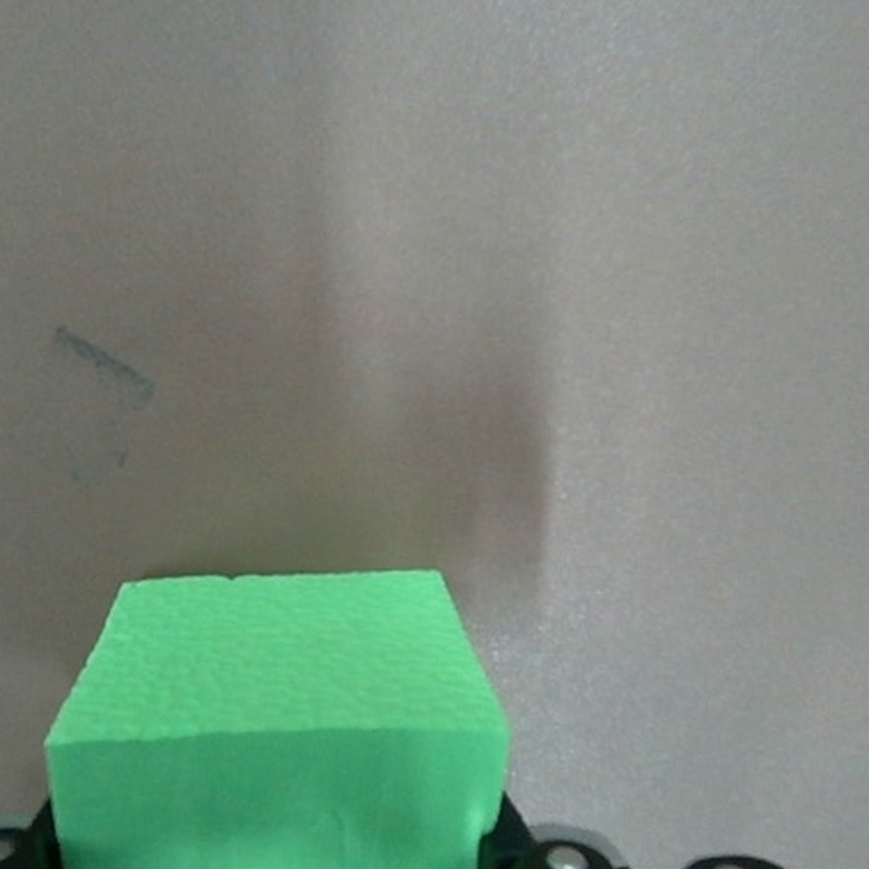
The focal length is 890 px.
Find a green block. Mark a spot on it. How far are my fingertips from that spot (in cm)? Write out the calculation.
Where the fingertips would meet: at (286, 806), depth: about 16.4 cm
Green block: at (276, 748), depth: about 10.9 cm
Forward = object depth - fingertip depth = 10.9 - 16.4 = -5.5 cm
Right of the fingertips: about 0.2 cm
Down from the fingertips: about -2.8 cm
Distance = sqrt(forward^2 + right^2 + down^2) = sqrt((-5.5)^2 + 0.2^2 + (-2.8)^2) = 6.2 cm
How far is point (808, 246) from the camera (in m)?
0.155
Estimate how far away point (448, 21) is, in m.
0.146
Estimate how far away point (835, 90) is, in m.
0.150
